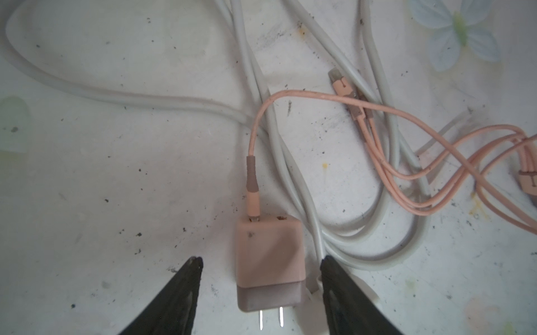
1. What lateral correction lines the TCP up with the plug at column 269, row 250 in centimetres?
0.5 centimetres right
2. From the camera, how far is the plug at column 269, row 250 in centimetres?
11.1 centimetres
